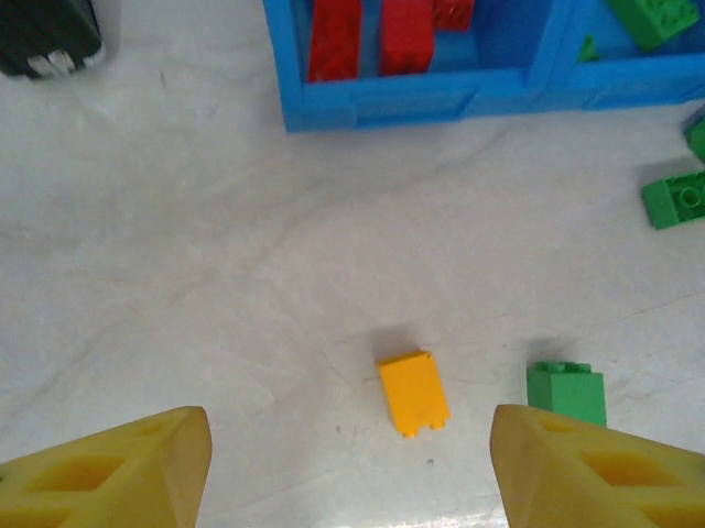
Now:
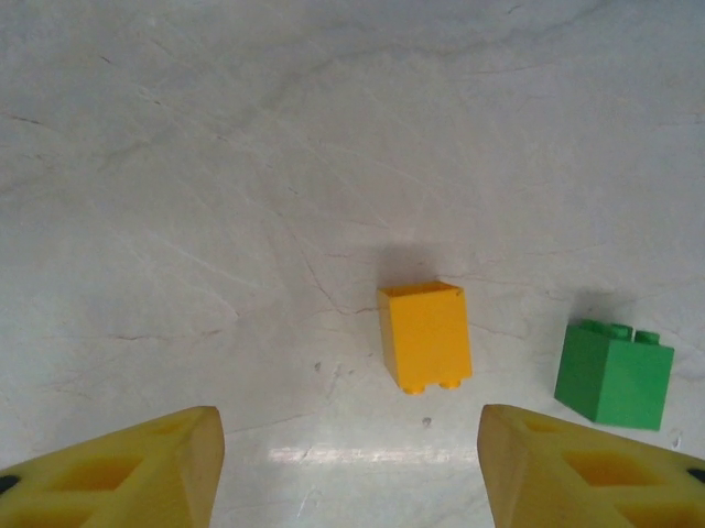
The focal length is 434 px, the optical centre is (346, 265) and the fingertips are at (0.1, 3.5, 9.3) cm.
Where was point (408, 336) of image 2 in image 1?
[398, 392]
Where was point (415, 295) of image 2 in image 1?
[398, 361]
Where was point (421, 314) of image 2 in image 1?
[404, 374]
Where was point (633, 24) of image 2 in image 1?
[522, 148]
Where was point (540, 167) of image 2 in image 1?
[479, 254]
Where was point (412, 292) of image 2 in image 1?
[396, 359]
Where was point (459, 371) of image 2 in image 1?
[442, 413]
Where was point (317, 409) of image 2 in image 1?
[343, 464]
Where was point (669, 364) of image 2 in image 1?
[601, 387]
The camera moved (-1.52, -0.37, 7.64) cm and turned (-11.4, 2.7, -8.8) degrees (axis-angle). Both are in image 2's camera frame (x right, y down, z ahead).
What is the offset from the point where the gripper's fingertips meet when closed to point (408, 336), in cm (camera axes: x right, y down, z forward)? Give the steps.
Match in image 1: (398, 392)
Lens distortion: small
With the camera's turn undone = (398, 392) rotated by (11.4, -2.7, 8.8) degrees = (363, 307)
Shift in x = 363 - 408 = -45 px
Pixels from centre = 363 - 346 = 17 px
Depth = (focal length * move right - pixels from centre * move ahead) / shift = (434 * (-1.52) - 17 * 7.64) / (-45) = (-659.68 - 129.88) / (-45) = -789.56 / (-45) = 17.5 cm
Right of the camera = (x - centre x) * depth / focal length = (408 - 346) * 17.5 / 434 = 2.5 cm
Down from the camera = (y - centre y) * depth / focal length = (336 - 265) * 17.5 / 434 = 2.9 cm
From the fingertips = (right, down, depth) - fingertips = (2.5, 2.9, 17.5) - (0.1, 3.5, 9.3) = (2.4, -0.6, 8.2) cm
Between the fingers? no
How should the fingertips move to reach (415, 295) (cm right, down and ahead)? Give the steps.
Match in image 1: (398, 361)
Lens distortion: small
With the camera's turn undone = (398, 361) rotated by (11.4, -2.7, 8.8) degrees = (368, 278)
Shift in x = 368 - 415 = -47 px
Pixels from centre = 368 - 346 = 22 px
Depth = (focal length * move right - pixels from centre * move ahead) / shift = (434 * (-1.52) - 22 * 7.64) / (-47) = (-659.68 - 168.08) / (-47) = -827.76 / (-47) = 17.6 cm
Right of the camera = (x - centre x) * depth / focal length = (415 - 346) * 17.6 / 434 = 2.8 cm
Down from the camera = (y - centre y) * depth / focal length = (295 - 265) * 17.6 / 434 = 1.2 cm
From the fingertips = (right, down, depth) - fingertips = (2.8, 1.2, 17.6) - (0.1, 3.5, 9.3) = (2.7, -2.3, 8.3) cm
Between the fingers? no
